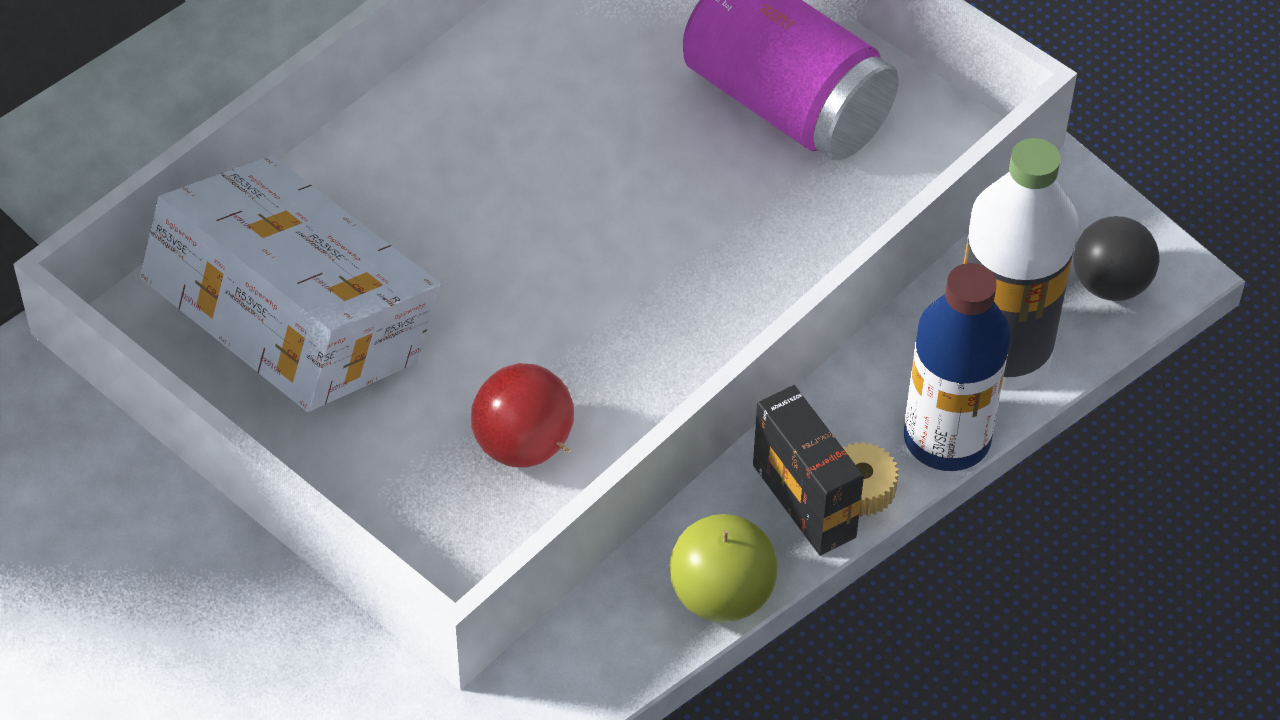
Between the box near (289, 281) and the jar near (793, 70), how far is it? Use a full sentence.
From the jar near (793, 70) to the box near (289, 281) it is 1.3 ft.

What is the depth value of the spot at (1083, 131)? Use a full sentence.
In camera coordinates, the spot at (1083, 131) has a depth of 10.9 ft.

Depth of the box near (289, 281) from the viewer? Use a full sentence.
The z-distance from the camera to the box near (289, 281) is 6.2 ft.

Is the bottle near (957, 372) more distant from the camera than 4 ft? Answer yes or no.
Yes.

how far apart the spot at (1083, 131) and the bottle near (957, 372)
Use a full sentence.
From the spot at (1083, 131) to the bottle near (957, 372) it is 5.0 ft.

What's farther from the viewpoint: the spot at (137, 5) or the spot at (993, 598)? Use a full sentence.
Between the spot at (137, 5) and the spot at (993, 598), the greater distance from the camera belongs to the spot at (993, 598).

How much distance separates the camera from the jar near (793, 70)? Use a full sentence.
The jar near (793, 70) appears at a camera distance of 6.7 ft.

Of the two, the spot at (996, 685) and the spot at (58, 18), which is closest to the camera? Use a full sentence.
Between the spot at (996, 685) and the spot at (58, 18), the lens is nearest to the spot at (58, 18).

